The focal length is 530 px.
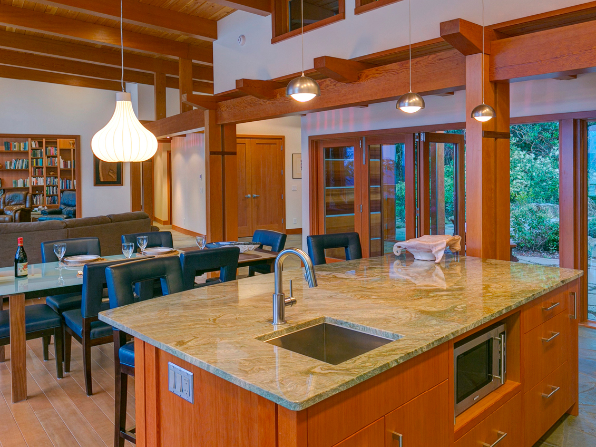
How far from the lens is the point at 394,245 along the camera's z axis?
375 centimetres

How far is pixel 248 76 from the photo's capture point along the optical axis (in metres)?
6.54

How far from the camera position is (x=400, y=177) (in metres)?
6.81

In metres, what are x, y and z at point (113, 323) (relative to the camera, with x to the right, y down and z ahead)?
(-0.72, 0.39, 2.06)

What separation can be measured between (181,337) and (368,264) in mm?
1860

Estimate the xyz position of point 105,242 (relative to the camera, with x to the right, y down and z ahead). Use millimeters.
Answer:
(-2514, 258, 6960)

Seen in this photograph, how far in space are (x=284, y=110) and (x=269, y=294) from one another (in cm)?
362

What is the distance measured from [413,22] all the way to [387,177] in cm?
271

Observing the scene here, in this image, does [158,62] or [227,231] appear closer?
[227,231]

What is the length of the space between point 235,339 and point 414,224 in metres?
5.18

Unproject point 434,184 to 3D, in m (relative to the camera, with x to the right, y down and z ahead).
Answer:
(1.72, -0.49, 6.66)

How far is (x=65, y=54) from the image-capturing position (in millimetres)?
8288

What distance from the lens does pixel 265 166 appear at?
11.7m

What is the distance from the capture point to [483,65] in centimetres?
386

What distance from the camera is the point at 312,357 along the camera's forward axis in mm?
2031

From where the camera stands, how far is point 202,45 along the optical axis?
26.1 ft

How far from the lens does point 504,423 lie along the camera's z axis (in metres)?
2.23

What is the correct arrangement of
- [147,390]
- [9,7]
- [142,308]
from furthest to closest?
[9,7], [142,308], [147,390]

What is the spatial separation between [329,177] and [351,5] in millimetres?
2882

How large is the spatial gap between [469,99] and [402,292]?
6.63 ft

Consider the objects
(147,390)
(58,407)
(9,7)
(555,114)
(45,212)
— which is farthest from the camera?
(45,212)

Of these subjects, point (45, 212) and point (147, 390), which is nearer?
point (147, 390)

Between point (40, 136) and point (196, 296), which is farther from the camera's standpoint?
point (40, 136)
